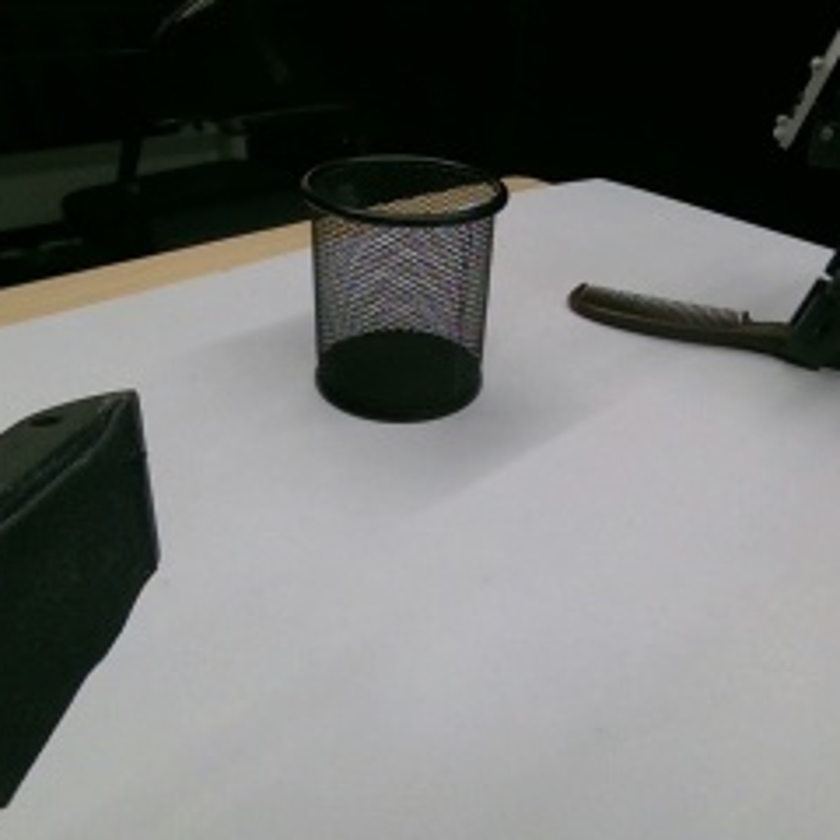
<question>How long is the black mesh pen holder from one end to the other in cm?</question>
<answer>12.7 cm</answer>
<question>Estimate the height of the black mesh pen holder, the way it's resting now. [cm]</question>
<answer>9.9 cm</answer>
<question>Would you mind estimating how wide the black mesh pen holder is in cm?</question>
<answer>7.5 cm</answer>
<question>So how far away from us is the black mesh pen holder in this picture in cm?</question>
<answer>30.5 cm</answer>
